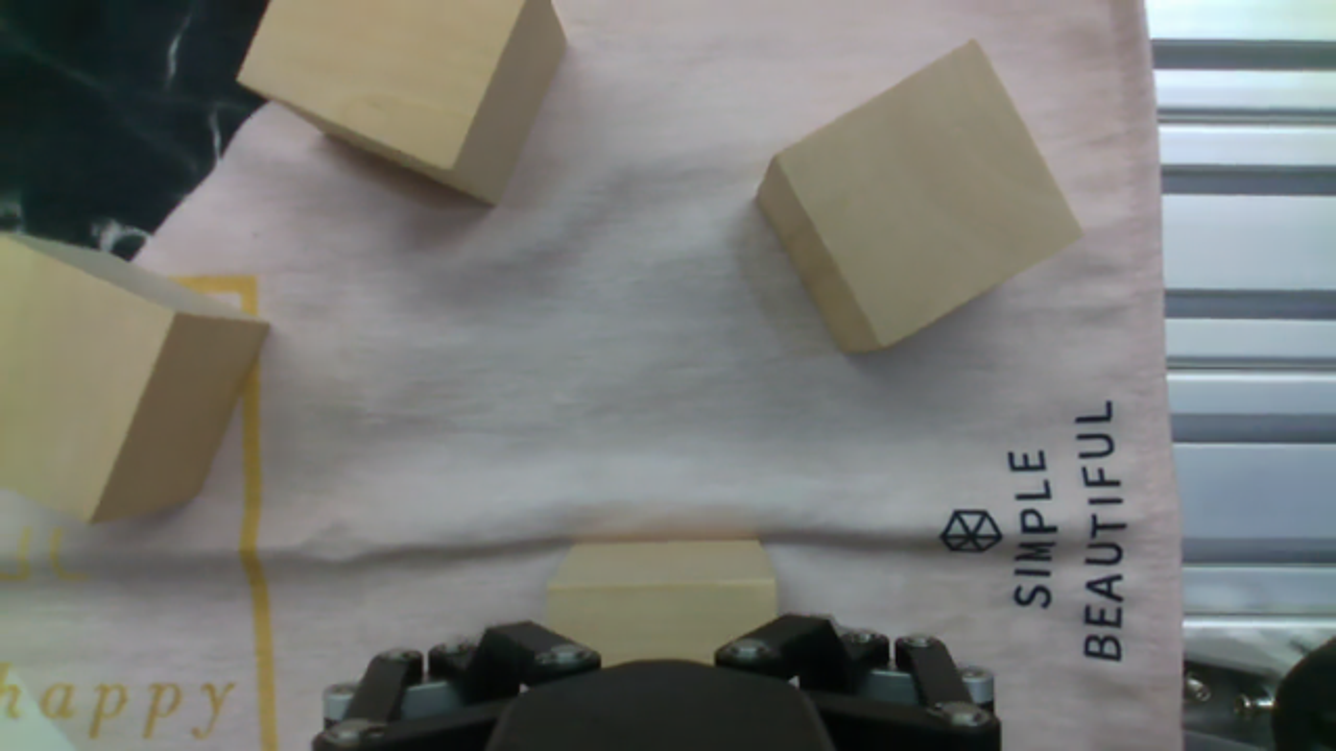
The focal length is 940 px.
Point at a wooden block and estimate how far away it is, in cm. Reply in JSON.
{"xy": [911, 201], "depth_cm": 24.4}
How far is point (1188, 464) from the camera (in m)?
0.306
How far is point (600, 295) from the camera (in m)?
0.303
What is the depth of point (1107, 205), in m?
0.297
